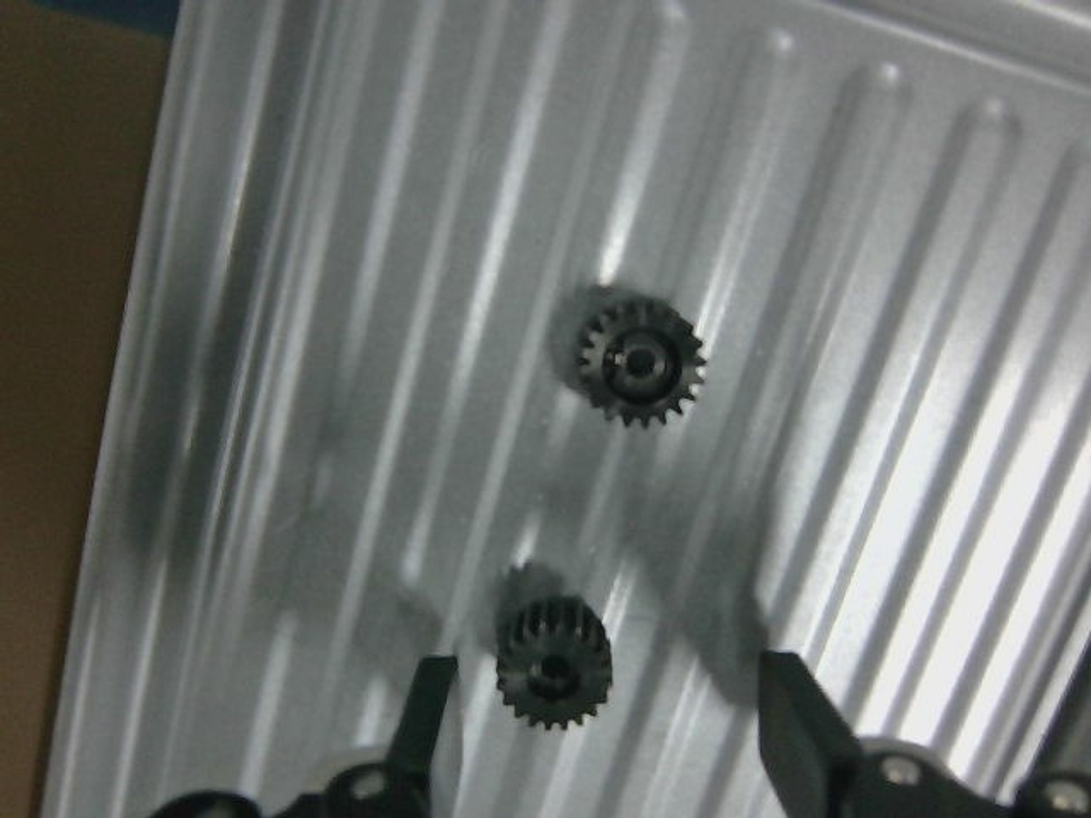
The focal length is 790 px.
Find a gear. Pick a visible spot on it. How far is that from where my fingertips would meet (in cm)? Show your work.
Where the fingertips would meet: at (607, 694), depth ≈ 16.0 cm
Gear: at (554, 668), depth ≈ 14.3 cm
Ahead = object depth − fingertip depth = 14.3 − 16.0 = -1.7 cm
Right of the fingertips ≈ -1.1 cm
Down from the fingertips ≈ -1.1 cm
Straight-line distance = √(ahead² + right² + down²) = √((-1.7)² + (-1.1)² + (-1.1)²) = 2.3 cm
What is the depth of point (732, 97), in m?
0.132
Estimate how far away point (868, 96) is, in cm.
13.2
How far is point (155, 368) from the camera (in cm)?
13.4
